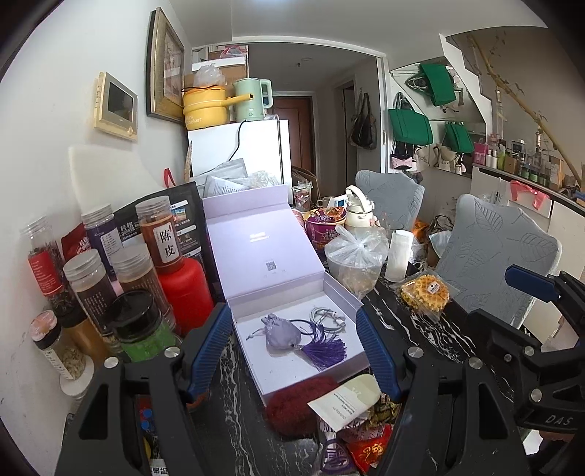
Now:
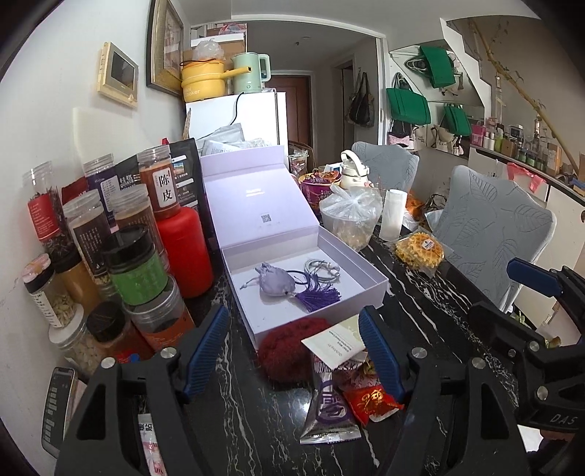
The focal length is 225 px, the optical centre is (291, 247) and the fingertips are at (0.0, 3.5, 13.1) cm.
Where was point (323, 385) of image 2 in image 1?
[327, 442]
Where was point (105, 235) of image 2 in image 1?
[109, 297]
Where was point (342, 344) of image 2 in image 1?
[346, 407]
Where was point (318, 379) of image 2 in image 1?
[323, 436]
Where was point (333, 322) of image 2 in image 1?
[338, 380]
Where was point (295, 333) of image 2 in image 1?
[301, 394]
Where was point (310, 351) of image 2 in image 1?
[316, 413]
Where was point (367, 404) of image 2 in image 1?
[368, 456]
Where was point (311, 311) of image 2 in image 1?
[317, 367]
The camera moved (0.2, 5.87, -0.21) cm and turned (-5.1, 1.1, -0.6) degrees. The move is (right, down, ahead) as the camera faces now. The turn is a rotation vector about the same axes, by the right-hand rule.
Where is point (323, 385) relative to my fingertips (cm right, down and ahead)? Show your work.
Same point in image 1: (327, 442)
Lens distortion: too large to triangulate
Estimated depth: about 19.6 cm
Right of the camera: about 3.2 cm
Down from the camera: about 14.0 cm
From the fingertips = (right, down, depth) - fingertips = (3.2, 14.0, 19.6) - (0.0, 3.5, 13.1) = (3.2, 10.5, 6.5) cm
If I closed now, would that point be between the fingertips? no
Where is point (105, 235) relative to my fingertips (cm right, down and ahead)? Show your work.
Same point in image 1: (109, 297)
Lens distortion: too large to triangulate
Estimated depth: about 21.4 cm
Right of the camera: about -23.8 cm
Down from the camera: about -1.6 cm
From the fingertips = (right, down, depth) - fingertips = (-23.8, -1.6, 21.4) - (0.0, 3.5, 13.1) = (-23.8, -5.1, 8.3) cm
If I closed now, would that point be between the fingertips? no
